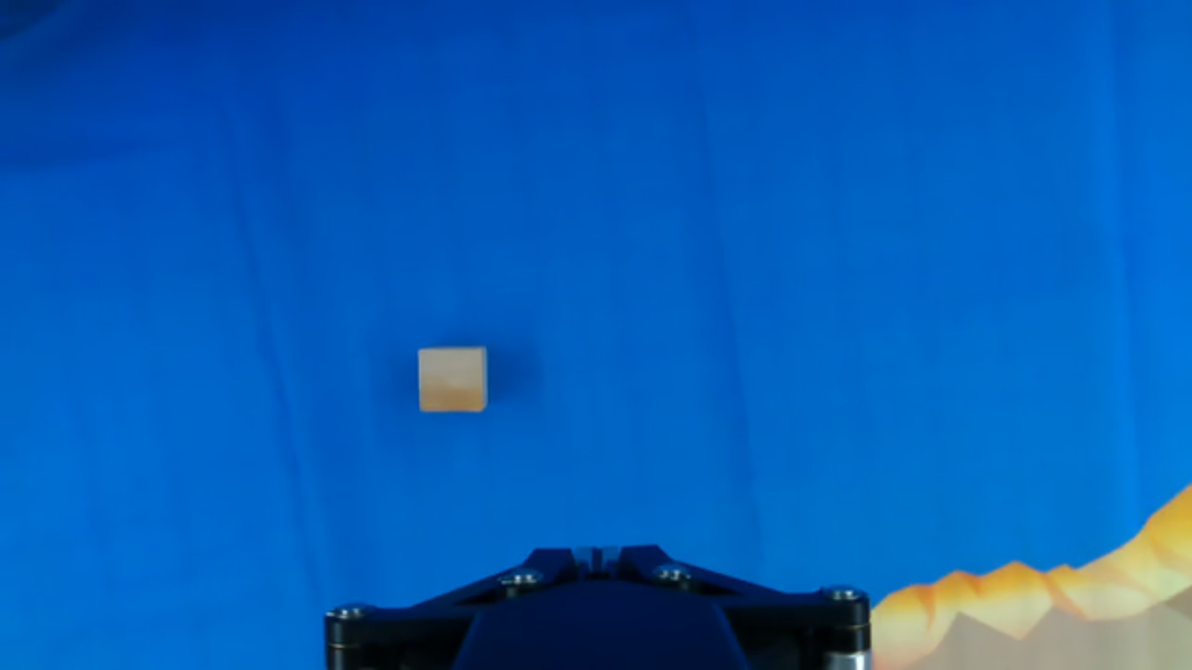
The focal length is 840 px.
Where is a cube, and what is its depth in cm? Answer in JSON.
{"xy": [449, 378], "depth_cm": 41.1}
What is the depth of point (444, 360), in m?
0.410
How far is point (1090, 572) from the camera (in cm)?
46.2
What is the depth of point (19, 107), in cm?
42.1
